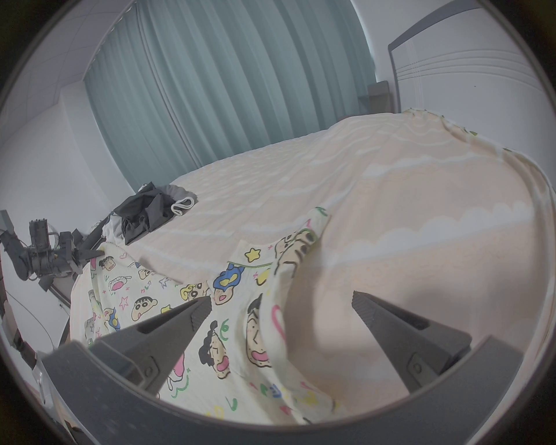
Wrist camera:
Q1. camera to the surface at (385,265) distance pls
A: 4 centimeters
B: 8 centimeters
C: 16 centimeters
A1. B

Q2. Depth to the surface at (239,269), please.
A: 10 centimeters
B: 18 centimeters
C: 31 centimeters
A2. B

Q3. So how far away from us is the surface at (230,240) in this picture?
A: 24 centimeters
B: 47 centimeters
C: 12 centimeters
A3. A

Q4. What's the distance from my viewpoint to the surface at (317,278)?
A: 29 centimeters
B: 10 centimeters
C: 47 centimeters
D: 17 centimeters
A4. B

